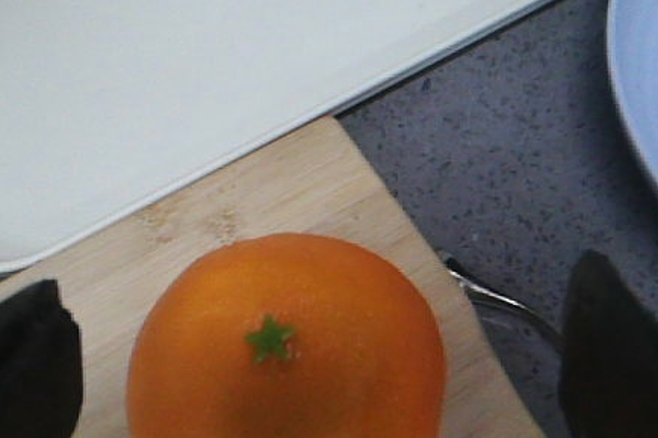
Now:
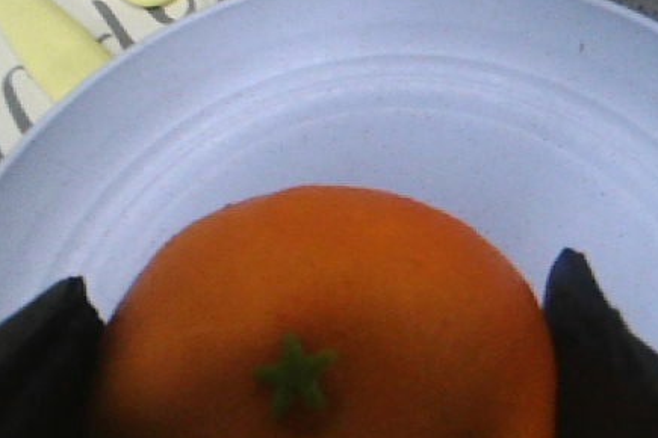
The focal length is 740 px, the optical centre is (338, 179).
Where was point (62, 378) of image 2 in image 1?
on the gripper
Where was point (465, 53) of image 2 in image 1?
out of view
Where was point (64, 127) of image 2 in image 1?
out of view
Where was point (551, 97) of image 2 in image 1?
out of view
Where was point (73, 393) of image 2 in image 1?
on the gripper
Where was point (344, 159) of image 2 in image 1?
out of view
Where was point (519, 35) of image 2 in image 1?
out of view
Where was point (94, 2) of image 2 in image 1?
out of view
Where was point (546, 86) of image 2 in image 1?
out of view
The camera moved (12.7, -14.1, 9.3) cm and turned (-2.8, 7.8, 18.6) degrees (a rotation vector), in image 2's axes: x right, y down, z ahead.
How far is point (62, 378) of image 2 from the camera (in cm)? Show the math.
Match in image 1: it moves with the camera, so can't triangulate
Depth ≈ 9.8 cm
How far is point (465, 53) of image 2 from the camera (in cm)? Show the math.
Match in image 1: out of view, so can't triangulate
Depth ≈ 20.8 cm
